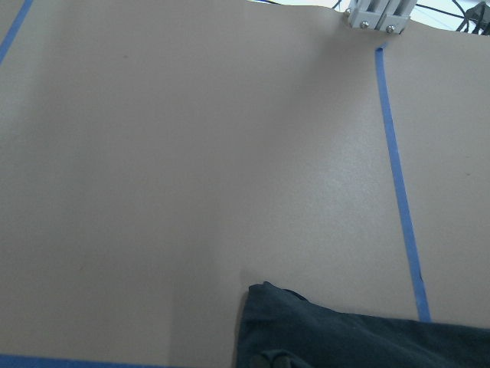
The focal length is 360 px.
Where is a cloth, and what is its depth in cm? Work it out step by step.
Pixel: (286, 331)
Endpoints: (240, 325), (449, 325)
Size in the image = 449 - 240 = 209 px
Physical size ~ 16.1 cm
Distance = focal length * physical size / size in the image = 360 * 16.1 / 209 = 27.7 cm
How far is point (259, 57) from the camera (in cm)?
39.2
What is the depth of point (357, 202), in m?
0.319
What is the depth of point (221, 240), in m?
0.290
